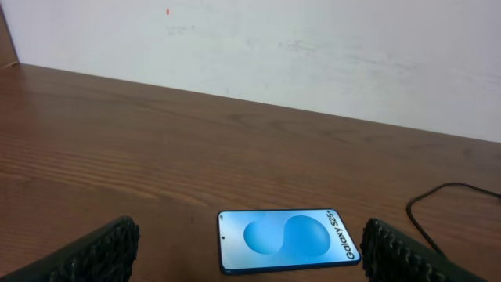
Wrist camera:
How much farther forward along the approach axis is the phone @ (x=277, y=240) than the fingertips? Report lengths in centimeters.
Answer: 13.6 cm.
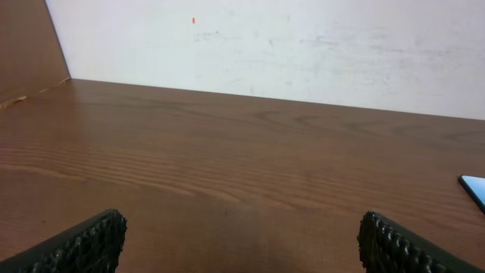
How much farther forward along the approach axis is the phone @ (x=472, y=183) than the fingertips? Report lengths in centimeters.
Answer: 22.9 cm.
